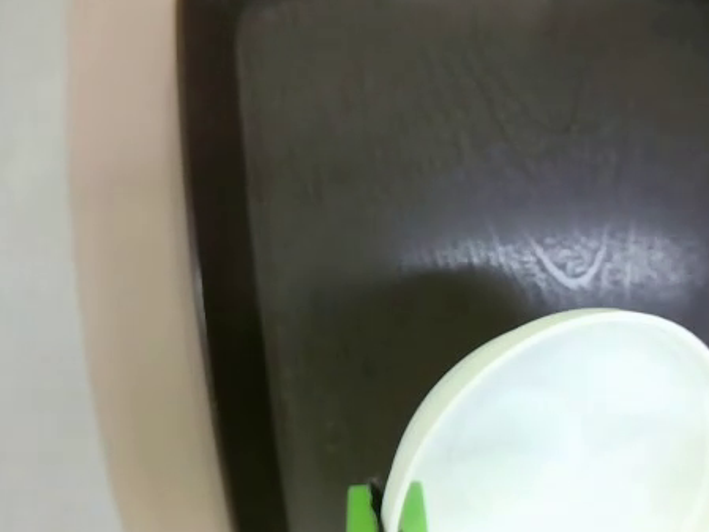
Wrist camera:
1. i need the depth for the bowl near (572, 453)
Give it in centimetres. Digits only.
16.5
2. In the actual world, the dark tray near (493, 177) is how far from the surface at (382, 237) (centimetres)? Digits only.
5.4
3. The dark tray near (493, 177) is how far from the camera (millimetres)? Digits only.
238
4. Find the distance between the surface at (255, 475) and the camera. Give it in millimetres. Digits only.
242
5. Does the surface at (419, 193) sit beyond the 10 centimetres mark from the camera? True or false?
True.
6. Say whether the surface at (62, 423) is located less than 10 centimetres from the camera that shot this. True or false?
False.
